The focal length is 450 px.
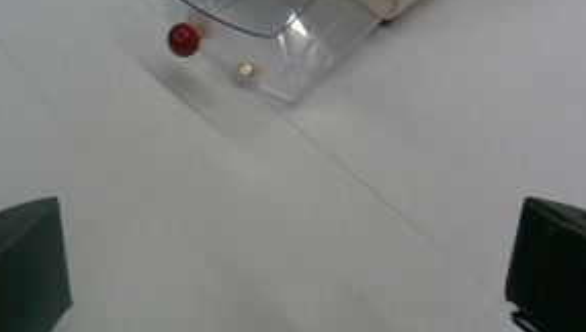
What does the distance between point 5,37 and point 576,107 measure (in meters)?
0.339

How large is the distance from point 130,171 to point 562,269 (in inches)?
7.57

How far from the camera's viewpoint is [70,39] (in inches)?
10.77

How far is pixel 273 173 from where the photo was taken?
223 mm

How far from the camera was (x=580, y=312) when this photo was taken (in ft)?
0.263

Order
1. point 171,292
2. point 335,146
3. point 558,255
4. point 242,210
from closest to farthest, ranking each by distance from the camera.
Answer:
1. point 558,255
2. point 171,292
3. point 242,210
4. point 335,146

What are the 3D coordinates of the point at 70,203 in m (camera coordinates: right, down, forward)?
(-0.112, 0.019, 0.212)

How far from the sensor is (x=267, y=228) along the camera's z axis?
207 millimetres

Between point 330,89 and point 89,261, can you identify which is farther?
point 330,89

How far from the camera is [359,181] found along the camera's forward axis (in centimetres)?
22.1

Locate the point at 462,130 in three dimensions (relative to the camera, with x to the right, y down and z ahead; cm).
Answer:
(8.5, -1.8, 23.8)

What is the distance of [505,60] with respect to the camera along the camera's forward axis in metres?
0.265

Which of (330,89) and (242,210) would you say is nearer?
(242,210)

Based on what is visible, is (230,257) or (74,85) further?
(74,85)

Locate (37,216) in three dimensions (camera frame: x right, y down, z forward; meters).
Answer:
(-0.046, 0.009, 0.075)

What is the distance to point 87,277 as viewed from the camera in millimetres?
192

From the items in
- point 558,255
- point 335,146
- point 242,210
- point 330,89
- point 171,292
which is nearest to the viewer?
point 558,255

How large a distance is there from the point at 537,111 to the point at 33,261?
0.247m

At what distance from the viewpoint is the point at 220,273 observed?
7.66 inches

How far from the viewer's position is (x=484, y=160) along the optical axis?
9.01 inches

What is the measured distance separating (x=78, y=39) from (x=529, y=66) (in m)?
0.267

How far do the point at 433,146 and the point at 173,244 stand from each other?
5.41 inches

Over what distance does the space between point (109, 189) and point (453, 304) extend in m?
0.168
